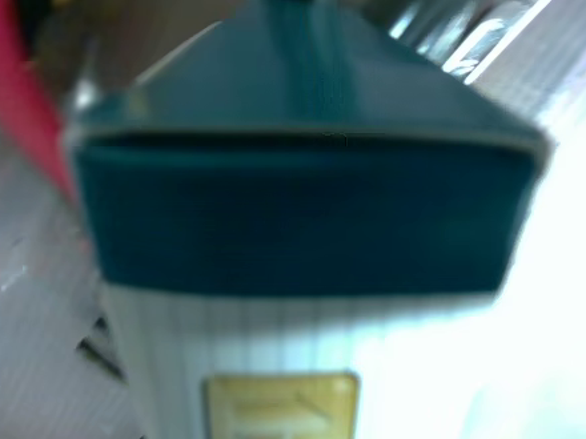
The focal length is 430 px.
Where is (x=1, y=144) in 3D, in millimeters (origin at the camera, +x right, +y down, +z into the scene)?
(-94, -24, 141)

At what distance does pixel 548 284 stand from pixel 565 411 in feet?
0.20

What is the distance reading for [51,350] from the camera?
17.0 cm

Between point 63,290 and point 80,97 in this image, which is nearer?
point 80,97

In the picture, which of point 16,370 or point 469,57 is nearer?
point 469,57

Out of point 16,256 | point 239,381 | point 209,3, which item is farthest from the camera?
point 16,256

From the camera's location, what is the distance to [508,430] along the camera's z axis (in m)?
0.17

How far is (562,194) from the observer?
137 mm

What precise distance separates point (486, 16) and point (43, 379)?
0.21 m

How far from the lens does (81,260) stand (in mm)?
155

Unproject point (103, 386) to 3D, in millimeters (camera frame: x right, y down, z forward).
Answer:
(-76, 67, 175)

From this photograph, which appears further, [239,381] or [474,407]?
[474,407]

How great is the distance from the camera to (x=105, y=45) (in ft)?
0.41

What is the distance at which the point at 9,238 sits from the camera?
15.3 centimetres

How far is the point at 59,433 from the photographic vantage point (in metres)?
0.19

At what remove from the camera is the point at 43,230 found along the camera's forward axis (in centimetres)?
15.1

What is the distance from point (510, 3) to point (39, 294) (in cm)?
18.3

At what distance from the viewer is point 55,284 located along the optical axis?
0.521ft

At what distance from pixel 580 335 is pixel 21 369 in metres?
0.22

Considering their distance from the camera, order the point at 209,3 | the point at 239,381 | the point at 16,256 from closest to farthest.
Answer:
the point at 239,381, the point at 209,3, the point at 16,256

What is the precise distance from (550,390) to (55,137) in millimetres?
187

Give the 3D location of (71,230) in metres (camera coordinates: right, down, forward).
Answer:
(-0.077, 0.004, 0.151)
